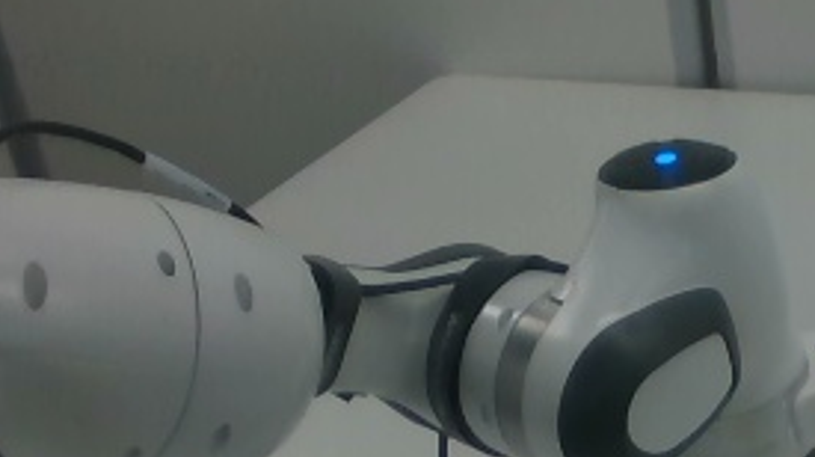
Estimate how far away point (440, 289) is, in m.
0.898
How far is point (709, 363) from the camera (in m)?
0.866
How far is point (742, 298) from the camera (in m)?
0.891
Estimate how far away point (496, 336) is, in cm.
86.5
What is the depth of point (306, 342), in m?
0.697
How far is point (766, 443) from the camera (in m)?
0.942
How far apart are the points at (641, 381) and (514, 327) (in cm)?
7.0
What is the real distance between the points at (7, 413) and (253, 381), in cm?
9.3
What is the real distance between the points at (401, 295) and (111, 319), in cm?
26.4
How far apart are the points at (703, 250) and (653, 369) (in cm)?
7.0
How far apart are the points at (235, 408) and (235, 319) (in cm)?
3.4
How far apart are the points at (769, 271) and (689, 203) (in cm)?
6.5
